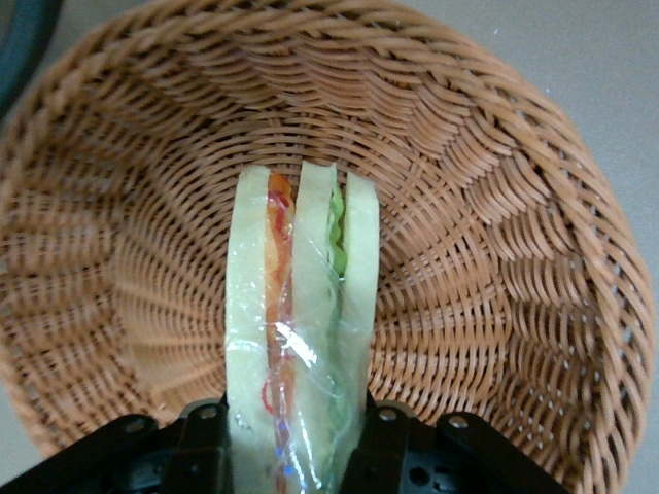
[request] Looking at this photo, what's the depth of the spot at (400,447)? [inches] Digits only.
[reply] 3.9
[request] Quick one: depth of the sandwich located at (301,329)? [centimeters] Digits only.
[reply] 12.5
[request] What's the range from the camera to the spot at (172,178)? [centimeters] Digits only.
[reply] 20.6
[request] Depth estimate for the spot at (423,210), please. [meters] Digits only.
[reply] 0.182
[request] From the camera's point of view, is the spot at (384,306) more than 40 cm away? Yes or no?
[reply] No
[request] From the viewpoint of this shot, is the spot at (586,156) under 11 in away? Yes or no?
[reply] Yes
